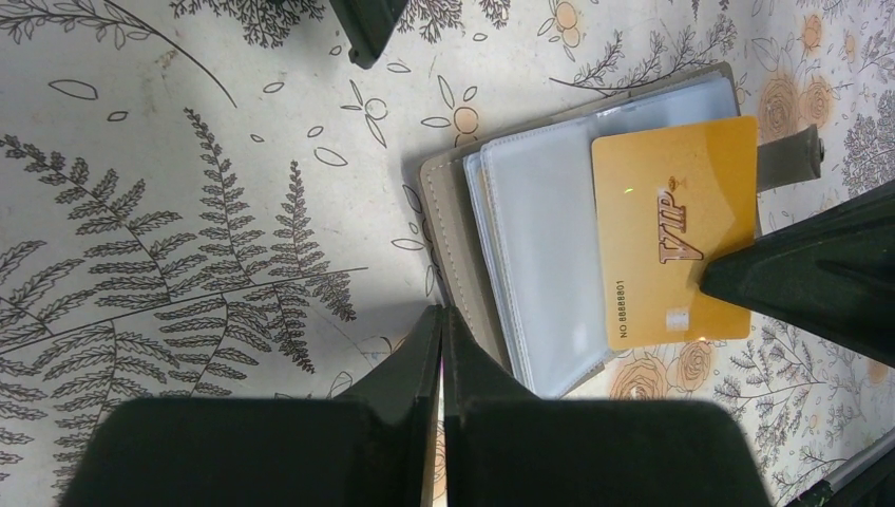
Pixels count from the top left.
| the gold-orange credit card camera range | 161 mm. |
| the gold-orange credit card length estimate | 83 mm. |
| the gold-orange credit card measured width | 54 mm. |
